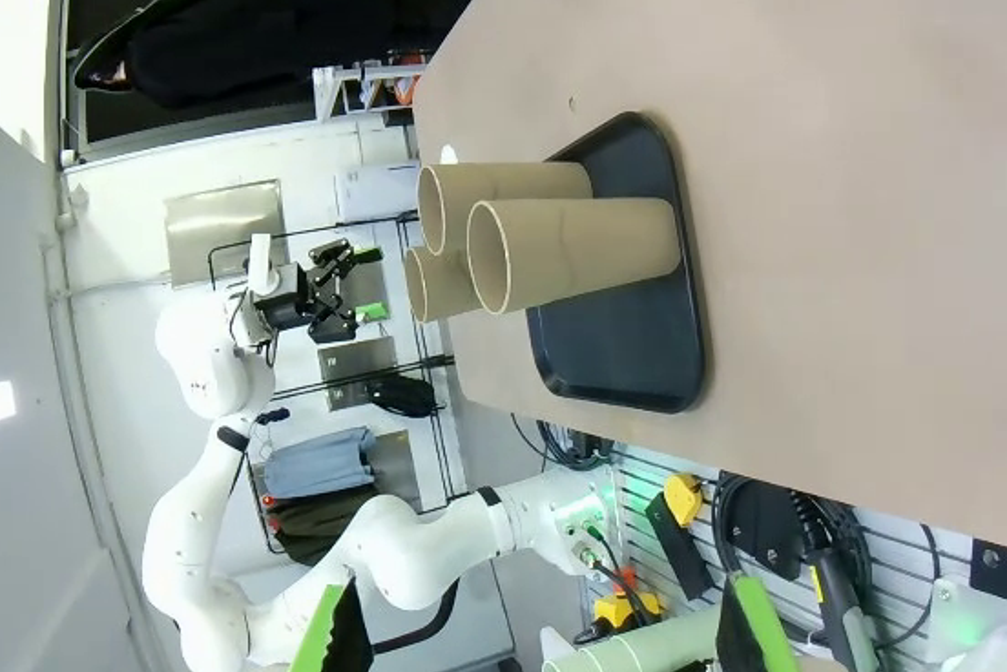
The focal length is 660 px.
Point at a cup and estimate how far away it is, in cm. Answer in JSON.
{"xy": [539, 252], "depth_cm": 45.6}
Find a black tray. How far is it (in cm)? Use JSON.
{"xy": [624, 347], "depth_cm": 64.5}
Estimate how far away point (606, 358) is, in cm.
68.1
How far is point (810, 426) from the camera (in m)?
0.430
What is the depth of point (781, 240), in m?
0.415
